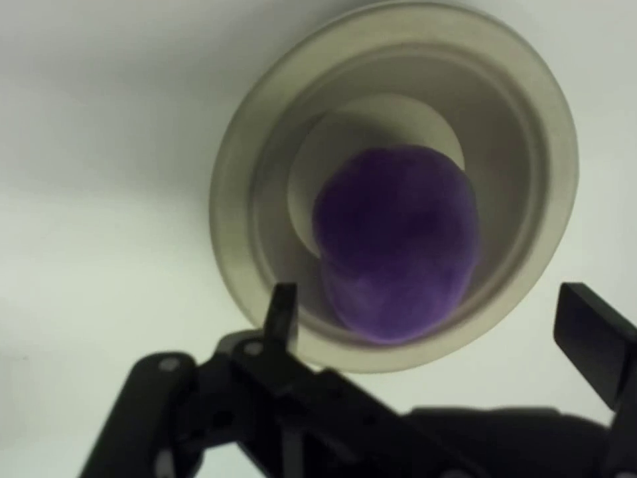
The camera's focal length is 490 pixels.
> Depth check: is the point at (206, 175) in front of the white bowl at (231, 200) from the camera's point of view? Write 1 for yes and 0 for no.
0
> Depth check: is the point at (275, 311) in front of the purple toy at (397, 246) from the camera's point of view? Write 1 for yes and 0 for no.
1
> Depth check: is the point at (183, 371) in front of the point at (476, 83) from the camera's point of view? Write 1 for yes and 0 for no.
1
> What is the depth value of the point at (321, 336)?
0.211 m
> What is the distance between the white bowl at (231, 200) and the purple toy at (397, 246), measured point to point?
0.063 m
